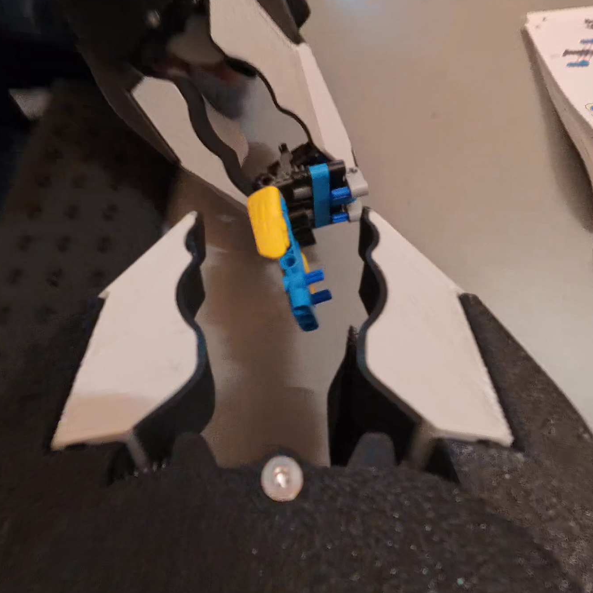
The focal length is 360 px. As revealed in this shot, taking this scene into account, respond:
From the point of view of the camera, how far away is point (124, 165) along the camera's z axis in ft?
0.726

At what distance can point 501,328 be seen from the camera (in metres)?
0.085

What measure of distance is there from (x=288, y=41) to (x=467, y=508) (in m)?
0.160

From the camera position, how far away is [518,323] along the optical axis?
0.647 feet

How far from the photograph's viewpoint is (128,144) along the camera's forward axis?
0.740 ft

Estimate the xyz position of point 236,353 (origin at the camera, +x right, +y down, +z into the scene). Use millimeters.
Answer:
(-35, 30, 205)

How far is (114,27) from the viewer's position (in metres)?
0.143

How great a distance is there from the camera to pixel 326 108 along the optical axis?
15.1 centimetres

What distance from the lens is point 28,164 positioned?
0.724ft

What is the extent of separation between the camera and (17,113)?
1.040 ft

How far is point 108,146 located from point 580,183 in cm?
30.1

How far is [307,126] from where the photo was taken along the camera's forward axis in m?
0.152

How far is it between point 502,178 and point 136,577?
9.91 inches

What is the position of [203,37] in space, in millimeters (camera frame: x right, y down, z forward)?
(-47, -129, 160)

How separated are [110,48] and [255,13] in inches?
2.79

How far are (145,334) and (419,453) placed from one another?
60 millimetres

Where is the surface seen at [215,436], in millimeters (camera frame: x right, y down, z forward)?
(-43, 70, 195)

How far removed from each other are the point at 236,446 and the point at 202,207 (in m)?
0.145
